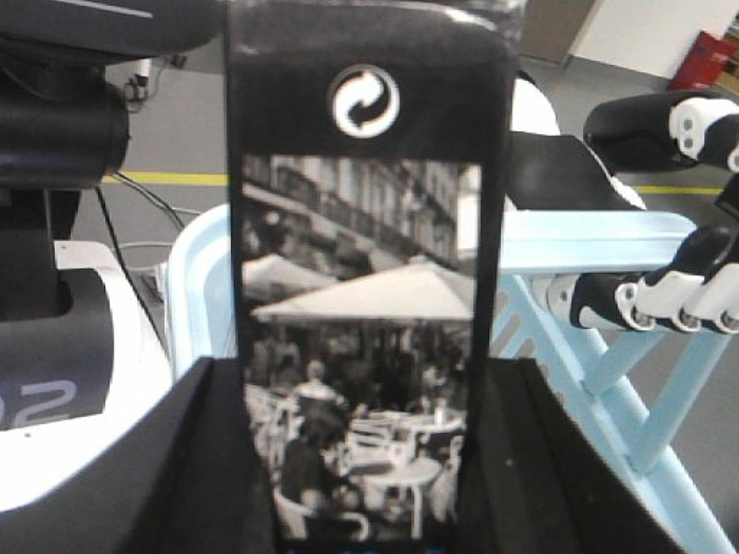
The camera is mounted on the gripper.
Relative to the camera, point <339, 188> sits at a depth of 7.5 centimeters.
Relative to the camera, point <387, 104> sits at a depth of 7.3 centimeters.
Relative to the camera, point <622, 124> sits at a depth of 29.0 centimeters.
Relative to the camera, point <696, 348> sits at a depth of 32.7 centimeters.
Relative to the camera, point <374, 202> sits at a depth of 7.6 centimeters.
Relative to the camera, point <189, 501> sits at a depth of 8.1 centimeters.
